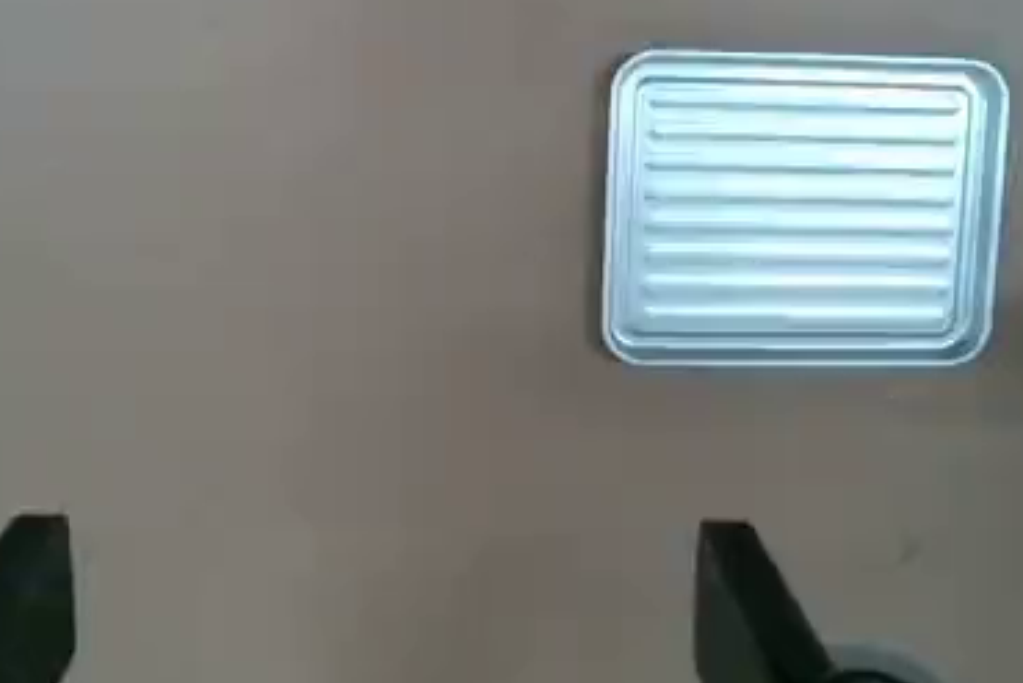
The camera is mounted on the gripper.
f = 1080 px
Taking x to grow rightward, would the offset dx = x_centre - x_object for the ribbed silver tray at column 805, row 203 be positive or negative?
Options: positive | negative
negative
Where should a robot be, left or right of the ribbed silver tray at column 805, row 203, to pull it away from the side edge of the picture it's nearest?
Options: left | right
left
